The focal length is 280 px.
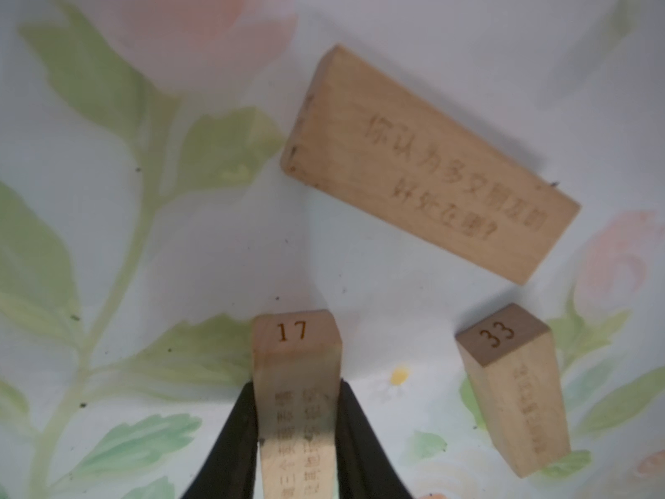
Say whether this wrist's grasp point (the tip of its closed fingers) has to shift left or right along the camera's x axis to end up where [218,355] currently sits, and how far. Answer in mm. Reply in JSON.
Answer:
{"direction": "left", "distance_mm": 25}

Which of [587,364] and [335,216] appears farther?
[587,364]

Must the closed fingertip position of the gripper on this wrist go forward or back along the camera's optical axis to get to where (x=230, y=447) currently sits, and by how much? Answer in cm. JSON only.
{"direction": "back", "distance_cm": 3.1}

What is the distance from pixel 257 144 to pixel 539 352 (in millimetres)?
109

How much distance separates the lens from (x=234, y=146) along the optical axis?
6.5cm

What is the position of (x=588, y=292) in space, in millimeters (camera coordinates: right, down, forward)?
(97, 15, 121)

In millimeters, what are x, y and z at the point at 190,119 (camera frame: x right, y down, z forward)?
(-33, -28, 61)

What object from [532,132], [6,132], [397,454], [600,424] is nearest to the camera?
[6,132]

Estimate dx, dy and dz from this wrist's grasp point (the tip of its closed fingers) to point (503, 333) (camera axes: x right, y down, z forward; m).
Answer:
(0.069, -0.021, 0.009)

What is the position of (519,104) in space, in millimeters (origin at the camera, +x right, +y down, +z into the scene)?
(50, -37, 82)

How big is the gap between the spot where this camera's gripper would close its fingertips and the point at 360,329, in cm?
3.1

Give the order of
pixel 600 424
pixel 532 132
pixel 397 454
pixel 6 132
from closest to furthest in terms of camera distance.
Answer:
pixel 6 132, pixel 532 132, pixel 397 454, pixel 600 424

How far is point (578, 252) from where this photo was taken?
0.111m

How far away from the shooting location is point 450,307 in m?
0.105

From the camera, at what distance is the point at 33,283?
0.064 meters

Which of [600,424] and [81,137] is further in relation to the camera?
[600,424]

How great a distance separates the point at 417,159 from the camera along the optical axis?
6.5 cm

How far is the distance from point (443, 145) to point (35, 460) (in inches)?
6.02

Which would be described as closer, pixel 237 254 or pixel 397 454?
pixel 237 254

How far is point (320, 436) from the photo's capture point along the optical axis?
0.086 m

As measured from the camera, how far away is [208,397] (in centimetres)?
9.2

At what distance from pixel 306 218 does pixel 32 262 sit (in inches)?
2.78

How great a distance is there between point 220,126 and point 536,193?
80 mm

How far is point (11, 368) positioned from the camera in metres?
0.070

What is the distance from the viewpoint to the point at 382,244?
88 millimetres

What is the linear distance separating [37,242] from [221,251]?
44 mm

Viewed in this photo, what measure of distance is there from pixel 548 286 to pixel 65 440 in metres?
0.175
